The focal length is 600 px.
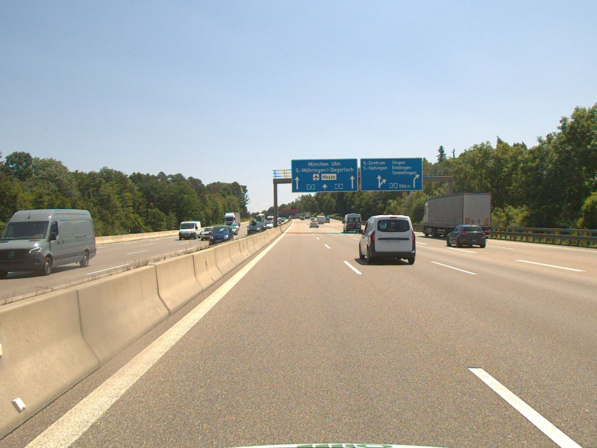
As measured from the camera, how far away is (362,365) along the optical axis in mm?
6476

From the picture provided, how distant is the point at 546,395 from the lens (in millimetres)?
5395

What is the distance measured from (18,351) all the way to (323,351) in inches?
135

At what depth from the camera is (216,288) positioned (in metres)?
13.7

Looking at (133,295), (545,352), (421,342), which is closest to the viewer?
(545,352)

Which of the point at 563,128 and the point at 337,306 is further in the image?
the point at 563,128

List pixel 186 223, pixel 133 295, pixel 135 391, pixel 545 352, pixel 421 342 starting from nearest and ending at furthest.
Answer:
pixel 135 391, pixel 545 352, pixel 421 342, pixel 133 295, pixel 186 223

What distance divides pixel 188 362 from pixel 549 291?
31.9 ft

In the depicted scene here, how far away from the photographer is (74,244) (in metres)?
27.1

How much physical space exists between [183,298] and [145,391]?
18.5 ft

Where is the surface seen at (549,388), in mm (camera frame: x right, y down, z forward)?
(2331, 1459, 5558)

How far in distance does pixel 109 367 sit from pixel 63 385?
3.41 ft

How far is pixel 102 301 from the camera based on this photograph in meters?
7.09

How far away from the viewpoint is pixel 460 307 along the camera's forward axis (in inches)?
427

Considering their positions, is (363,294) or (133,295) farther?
(363,294)

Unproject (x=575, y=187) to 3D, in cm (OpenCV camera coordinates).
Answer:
(2811, -356, 6037)

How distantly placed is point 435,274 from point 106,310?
39.7 feet

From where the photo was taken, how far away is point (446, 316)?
983 cm

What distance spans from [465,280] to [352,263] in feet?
23.0

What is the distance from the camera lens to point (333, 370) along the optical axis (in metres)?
6.25

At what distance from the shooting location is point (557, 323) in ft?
30.2

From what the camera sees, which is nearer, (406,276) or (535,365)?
(535,365)

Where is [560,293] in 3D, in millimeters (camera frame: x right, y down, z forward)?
(5705, 1443, 12964)
